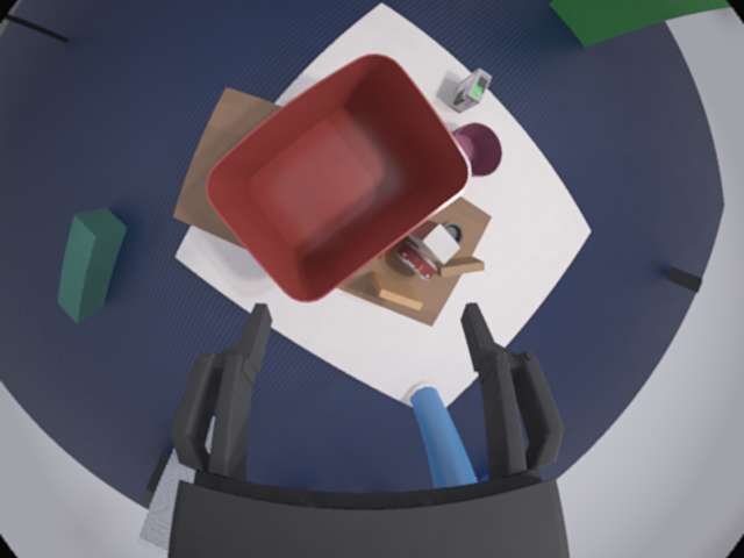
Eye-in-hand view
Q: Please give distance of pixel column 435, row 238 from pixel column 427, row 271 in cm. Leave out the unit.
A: 9.0
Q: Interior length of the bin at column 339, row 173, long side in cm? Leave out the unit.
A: 30.5
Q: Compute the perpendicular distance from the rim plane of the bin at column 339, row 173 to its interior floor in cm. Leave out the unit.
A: 20.0
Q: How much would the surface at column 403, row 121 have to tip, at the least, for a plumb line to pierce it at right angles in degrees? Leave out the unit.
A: 90
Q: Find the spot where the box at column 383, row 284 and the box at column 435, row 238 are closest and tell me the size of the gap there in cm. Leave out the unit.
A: 8.3
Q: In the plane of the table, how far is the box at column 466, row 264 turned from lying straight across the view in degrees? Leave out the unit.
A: 6
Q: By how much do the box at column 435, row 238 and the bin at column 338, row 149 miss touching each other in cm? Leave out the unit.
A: 3.7
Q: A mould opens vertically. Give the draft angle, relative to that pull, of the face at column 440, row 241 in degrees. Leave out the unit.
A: 90
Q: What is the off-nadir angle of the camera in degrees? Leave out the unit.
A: 20
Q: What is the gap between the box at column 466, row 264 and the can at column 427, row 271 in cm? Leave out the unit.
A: 0.8
